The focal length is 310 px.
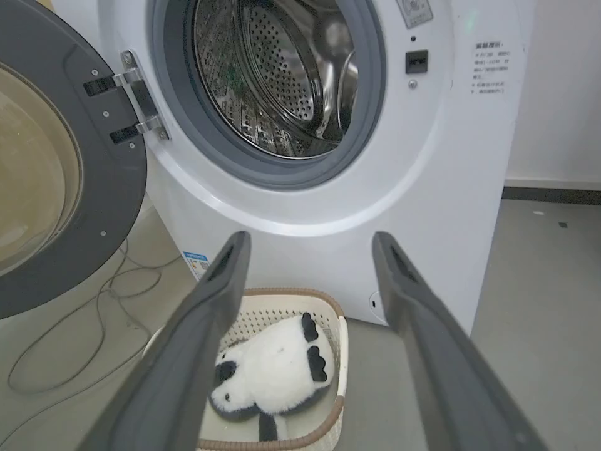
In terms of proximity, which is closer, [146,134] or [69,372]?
[146,134]

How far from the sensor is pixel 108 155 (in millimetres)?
472

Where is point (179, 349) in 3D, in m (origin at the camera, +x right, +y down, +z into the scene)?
(-0.026, 0.027, 0.068)

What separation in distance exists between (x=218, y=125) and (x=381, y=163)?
30.6 cm

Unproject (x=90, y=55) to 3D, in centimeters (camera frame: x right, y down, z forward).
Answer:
(-29.1, -23.6, 41.8)

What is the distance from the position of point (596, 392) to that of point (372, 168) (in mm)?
498

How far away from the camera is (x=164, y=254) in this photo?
992mm

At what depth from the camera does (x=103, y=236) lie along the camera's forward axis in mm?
514

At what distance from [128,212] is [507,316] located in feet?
2.375

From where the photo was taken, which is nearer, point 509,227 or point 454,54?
point 454,54

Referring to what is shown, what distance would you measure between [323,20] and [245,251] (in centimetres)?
72.7

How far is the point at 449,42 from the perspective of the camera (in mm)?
288

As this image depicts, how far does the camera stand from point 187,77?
1.592 ft

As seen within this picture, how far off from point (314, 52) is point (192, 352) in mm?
769

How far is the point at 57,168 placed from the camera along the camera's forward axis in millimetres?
434

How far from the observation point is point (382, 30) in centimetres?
31.2

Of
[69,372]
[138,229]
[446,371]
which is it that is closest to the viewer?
[446,371]

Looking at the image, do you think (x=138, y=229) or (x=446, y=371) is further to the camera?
(x=138, y=229)

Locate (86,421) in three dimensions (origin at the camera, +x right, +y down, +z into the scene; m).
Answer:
(-0.408, 0.373, 0.577)

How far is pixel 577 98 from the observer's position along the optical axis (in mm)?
648

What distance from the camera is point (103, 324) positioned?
0.791 m

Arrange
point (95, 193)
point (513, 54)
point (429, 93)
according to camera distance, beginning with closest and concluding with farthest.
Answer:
1. point (513, 54)
2. point (429, 93)
3. point (95, 193)

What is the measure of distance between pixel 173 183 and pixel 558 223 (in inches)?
35.50
